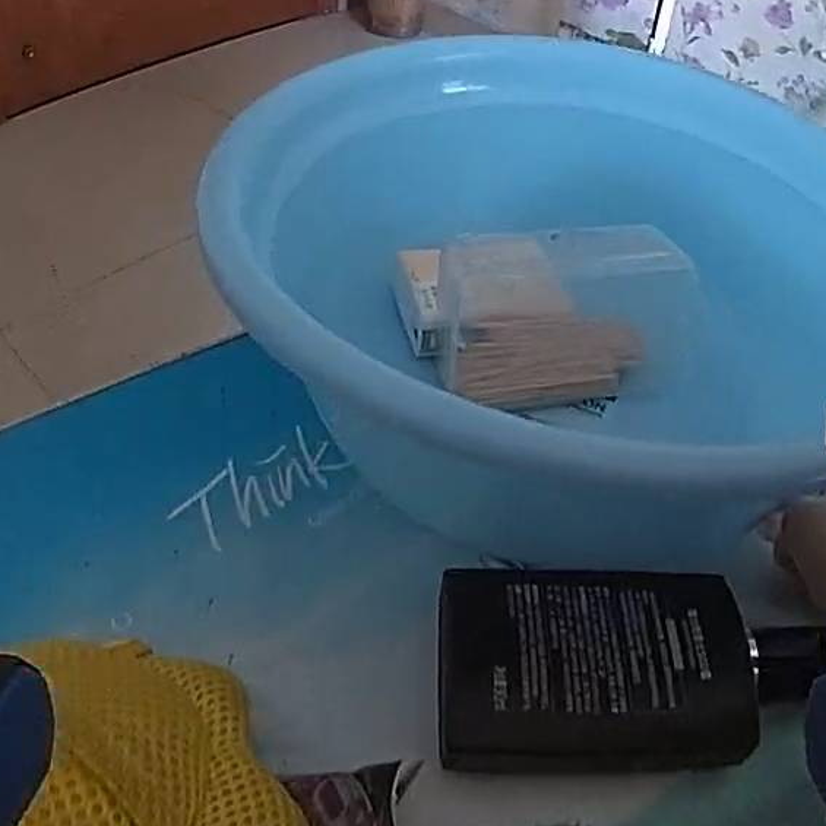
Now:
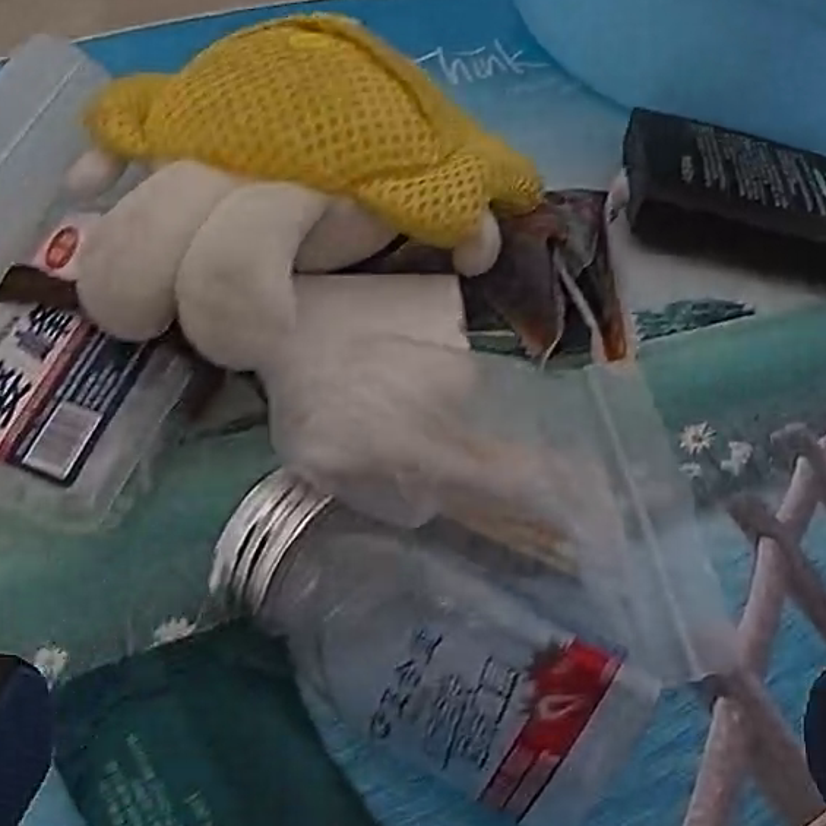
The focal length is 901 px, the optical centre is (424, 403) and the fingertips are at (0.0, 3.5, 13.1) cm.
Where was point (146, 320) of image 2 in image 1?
out of view
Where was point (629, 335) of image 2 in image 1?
out of view
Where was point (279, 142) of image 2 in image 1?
out of view
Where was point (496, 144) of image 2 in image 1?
[243, 788]
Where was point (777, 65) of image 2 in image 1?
[606, 513]
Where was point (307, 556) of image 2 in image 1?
out of view
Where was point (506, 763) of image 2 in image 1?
out of view
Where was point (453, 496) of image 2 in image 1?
out of view
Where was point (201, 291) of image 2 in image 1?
out of view
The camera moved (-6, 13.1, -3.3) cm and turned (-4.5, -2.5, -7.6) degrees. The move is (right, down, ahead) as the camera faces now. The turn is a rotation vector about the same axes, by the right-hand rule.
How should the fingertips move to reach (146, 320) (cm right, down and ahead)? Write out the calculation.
Same point in image 1: out of view, so can't triangulate
Depth ≈ 17.3 cm
Right of the camera ≈ -5.5 cm
Down from the camera ≈ -1.6 cm
From the fingertips = (right, down, depth) − fingertips = (-5.5, -1.6, 17.3) − (0.0, 3.5, 13.1) = (-5.5, -5.1, 4.2) cm
If I closed now, would that point be between the fingertips? no
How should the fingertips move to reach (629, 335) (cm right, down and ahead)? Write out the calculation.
Same point in image 1: out of view, so can't triangulate
Depth ≈ 22.8 cm
Right of the camera = (x − centre x) × depth ÷ focal length = (629 − 424) × 22.8 ÷ 901 = 5.2 cm
Down from the camera = (y − centre y) × depth ÷ focal length = (335 − 403) × 22.8 ÷ 901 = -1.7 cm
From the fingertips = (right, down, depth) − fingertips = (5.2, -1.7, 22.8) − (0.0, 3.5, 13.1) = (5.2, -5.2, 9.7) cm
If I closed now, would that point be between the fingertips? no
